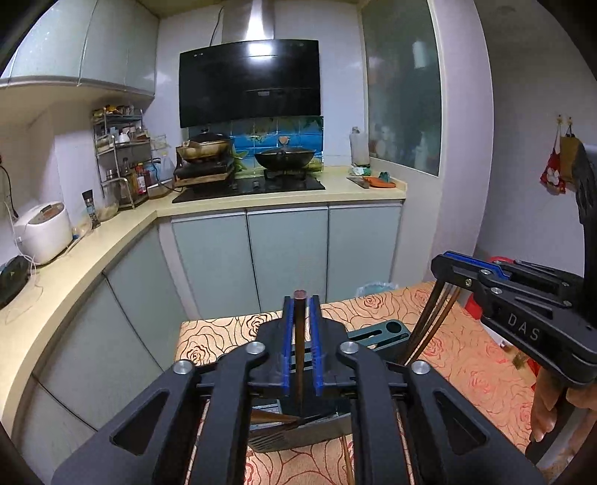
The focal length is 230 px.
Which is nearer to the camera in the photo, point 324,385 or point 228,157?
point 324,385

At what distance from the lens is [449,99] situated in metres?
0.567

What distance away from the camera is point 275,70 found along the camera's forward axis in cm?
102.7

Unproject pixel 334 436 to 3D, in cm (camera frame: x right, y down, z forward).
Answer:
(5.0, 25.8, 23.2)

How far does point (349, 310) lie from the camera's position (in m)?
0.487

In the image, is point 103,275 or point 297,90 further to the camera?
point 297,90

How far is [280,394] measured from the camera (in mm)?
62

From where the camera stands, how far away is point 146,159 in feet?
3.874

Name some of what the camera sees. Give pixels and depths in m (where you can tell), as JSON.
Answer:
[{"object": "rose-patterned table", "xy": [466, 373], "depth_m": 0.293}, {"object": "dark brown chopstick", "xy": [299, 336]}, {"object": "kitchen counter", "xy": [112, 254], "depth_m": 0.570}, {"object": "grey utensil holder", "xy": [299, 437], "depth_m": 0.198}]

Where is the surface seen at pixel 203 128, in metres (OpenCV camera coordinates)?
(-0.594, -0.754, 1.226)

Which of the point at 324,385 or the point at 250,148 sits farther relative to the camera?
the point at 250,148

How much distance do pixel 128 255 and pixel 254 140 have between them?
101.1 cm

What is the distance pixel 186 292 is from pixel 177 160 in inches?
32.38

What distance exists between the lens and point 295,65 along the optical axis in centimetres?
102.3

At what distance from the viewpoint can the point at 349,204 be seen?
39.70 inches

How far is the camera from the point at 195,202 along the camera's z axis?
94.1 centimetres

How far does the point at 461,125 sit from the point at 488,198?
1.570 m

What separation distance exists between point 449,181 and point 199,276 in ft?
3.981
